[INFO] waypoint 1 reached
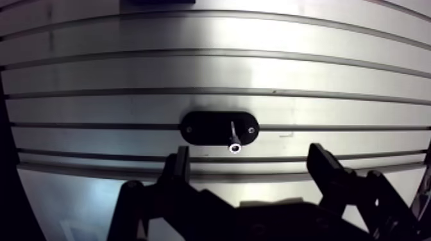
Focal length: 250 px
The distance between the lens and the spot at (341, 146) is 0.342 metres.
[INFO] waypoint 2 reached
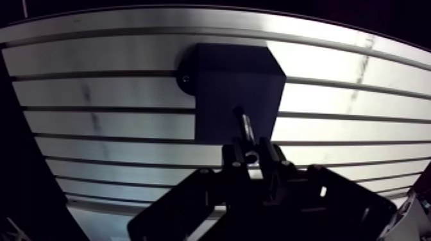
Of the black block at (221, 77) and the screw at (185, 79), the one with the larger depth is the screw.
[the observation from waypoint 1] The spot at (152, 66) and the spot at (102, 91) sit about 0.081 metres from each other.
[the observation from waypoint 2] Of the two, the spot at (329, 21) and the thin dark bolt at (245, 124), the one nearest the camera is the thin dark bolt at (245, 124).
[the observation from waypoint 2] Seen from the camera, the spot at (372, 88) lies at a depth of 0.280 metres.
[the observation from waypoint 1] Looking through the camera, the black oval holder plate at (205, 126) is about 0.320 metres away.
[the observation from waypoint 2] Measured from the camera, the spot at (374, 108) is 0.298 metres away.
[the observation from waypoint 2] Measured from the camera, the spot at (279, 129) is 0.318 metres away.
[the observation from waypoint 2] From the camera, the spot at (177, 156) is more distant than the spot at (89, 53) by 0.099 metres.
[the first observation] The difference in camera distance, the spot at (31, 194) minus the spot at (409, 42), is 0.081 metres.
